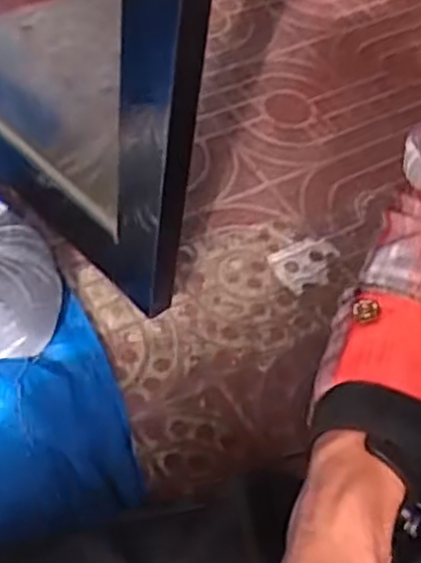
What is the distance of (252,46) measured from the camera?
142.8cm

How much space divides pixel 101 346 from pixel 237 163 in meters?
0.421

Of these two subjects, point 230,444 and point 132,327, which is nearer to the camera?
point 230,444

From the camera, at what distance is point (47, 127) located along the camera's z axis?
102.8 cm

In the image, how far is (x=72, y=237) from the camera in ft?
3.129

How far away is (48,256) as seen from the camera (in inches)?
36.24

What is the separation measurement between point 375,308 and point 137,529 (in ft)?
0.670

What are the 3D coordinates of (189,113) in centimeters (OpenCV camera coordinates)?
(-2.1, -15.6, 70.2)

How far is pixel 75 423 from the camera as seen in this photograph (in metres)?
0.807

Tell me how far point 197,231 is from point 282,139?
265 mm

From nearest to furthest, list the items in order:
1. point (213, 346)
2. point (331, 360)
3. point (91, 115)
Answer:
point (331, 360), point (213, 346), point (91, 115)

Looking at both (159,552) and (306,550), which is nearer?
(306,550)

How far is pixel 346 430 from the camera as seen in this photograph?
29.2cm

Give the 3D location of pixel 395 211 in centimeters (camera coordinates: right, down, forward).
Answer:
(8.7, -3.3, 36.2)

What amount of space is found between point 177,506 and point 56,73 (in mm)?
959

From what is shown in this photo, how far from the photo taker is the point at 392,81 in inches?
54.47

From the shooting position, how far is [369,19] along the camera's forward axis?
1507 mm

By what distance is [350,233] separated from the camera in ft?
3.617

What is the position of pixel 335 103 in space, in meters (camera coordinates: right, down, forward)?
(0.213, -0.305, 1.319)

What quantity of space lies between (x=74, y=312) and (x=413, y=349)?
2.142 ft

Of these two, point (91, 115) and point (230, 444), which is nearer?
point (230, 444)

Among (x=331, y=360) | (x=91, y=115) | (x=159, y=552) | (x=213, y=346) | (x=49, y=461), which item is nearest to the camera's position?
(x=331, y=360)

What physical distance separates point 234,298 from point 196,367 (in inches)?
4.95
